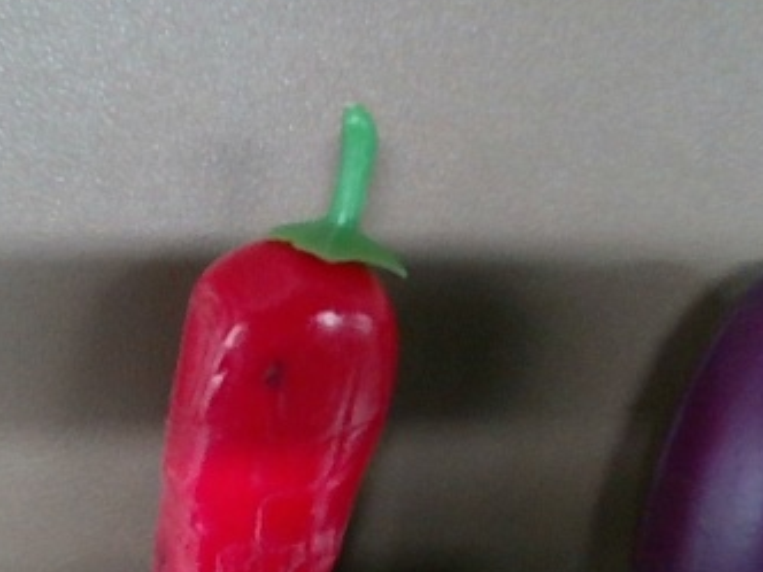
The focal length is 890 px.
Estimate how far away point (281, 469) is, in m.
0.123
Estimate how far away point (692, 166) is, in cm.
14.6
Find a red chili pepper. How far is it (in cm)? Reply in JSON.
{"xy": [265, 543], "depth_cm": 12.5}
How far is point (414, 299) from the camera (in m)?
0.146
